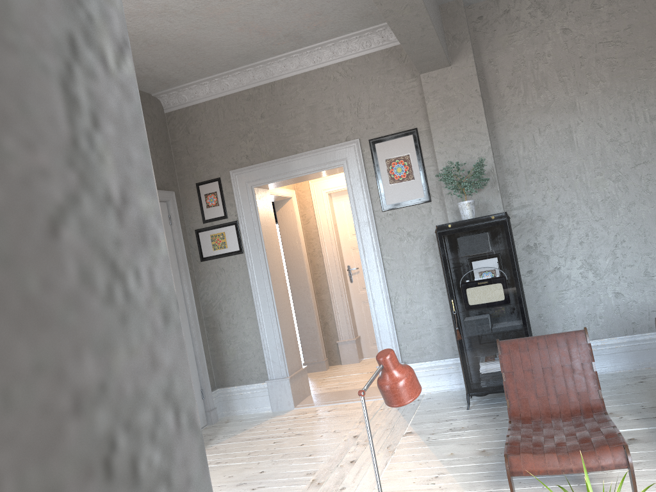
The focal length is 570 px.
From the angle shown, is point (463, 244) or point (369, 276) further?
point (369, 276)

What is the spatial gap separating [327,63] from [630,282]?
129 inches

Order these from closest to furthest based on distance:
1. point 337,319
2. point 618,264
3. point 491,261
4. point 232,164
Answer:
point 491,261
point 618,264
point 232,164
point 337,319

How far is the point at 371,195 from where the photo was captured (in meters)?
5.24

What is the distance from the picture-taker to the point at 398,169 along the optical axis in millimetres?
5152

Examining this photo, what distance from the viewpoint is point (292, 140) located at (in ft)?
17.8

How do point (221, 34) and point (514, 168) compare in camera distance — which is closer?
point (221, 34)

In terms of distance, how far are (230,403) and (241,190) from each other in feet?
7.00

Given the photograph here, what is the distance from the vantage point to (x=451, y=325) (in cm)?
508

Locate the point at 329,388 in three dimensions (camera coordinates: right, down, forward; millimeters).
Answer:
(-245, 1525, 6073)

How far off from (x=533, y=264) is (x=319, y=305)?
3228mm

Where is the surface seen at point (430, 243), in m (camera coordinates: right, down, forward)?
(0.70, -0.02, 5.10)

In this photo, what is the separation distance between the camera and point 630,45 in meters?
4.59

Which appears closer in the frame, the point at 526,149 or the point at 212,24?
the point at 212,24

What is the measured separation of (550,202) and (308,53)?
257cm

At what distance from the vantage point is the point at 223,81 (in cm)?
555

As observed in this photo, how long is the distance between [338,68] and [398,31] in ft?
5.14

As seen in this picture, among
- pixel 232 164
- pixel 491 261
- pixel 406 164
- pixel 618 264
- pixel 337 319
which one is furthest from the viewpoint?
pixel 337 319

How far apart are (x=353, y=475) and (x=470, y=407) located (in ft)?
4.39

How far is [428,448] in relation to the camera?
12.4 feet

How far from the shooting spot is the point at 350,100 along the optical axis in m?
5.26

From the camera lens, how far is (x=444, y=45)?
455 centimetres

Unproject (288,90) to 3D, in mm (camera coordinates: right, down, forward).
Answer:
(-611, -1485, 5423)
